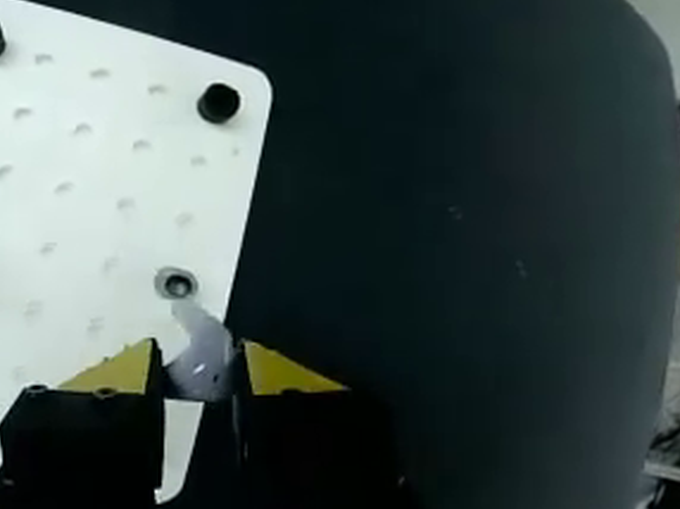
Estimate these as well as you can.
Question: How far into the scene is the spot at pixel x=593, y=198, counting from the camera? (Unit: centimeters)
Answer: 28.3 cm.

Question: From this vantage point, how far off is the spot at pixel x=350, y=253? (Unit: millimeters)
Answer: 195 mm.

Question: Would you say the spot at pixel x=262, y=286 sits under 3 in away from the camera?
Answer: No.

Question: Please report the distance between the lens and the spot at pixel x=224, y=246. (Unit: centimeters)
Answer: 16.3 cm.

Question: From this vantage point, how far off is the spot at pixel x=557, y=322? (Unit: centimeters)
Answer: 26.3 cm.

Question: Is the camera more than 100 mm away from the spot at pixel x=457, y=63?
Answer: Yes.

